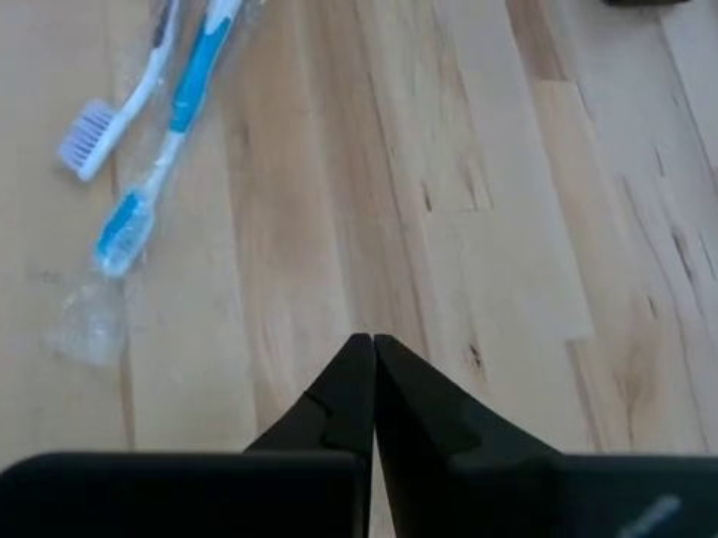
Camera distance of the spot at pixel (325, 313)? I need it in cm. Round it. 20 centimetres.
From where this photo was taken, how far away is the spot at pixel (388, 305)? I need it in cm. Round it. 21 centimetres.
So how far away from us is the spot at pixel (319, 411) in this picture? I need it in cm. Round it. 7 centimetres.
Not the pixel distance, the real one: how far is the spot at pixel (319, 411) from the spot at pixel (388, 305)? I need it in cm. Round it. 15 centimetres.
